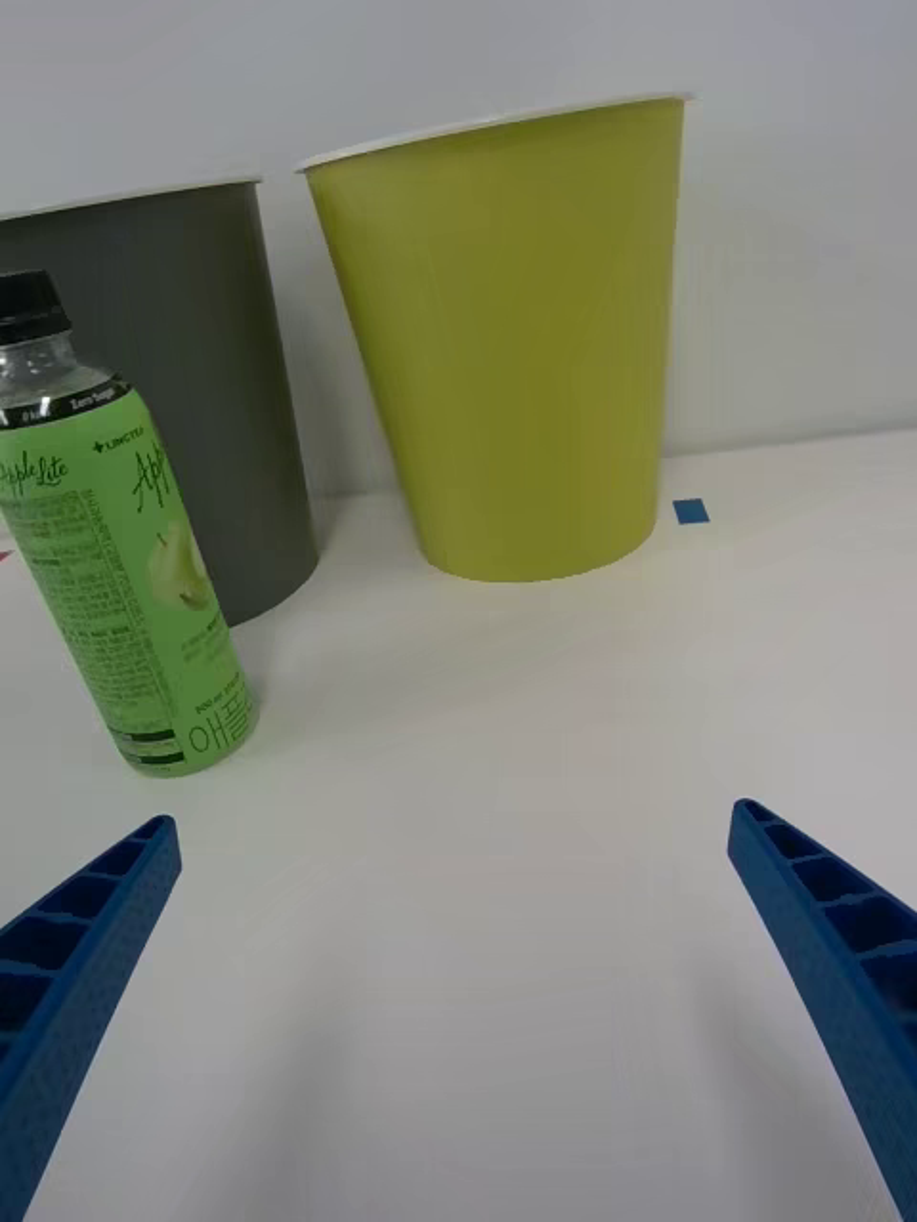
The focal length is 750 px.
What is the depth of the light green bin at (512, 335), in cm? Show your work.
Real size ≈ 22.8 cm
Edges: (490, 123), (564, 575)
Apparent size = sqrt((564 - 490)^2 + (575 - 123)^2) = 458 px
Depth = focal length * real size / apparent size = 750 * 22.8 / 458 = 37.3 cm
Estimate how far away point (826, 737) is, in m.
0.294
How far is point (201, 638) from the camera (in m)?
0.315
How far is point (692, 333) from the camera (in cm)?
53.1
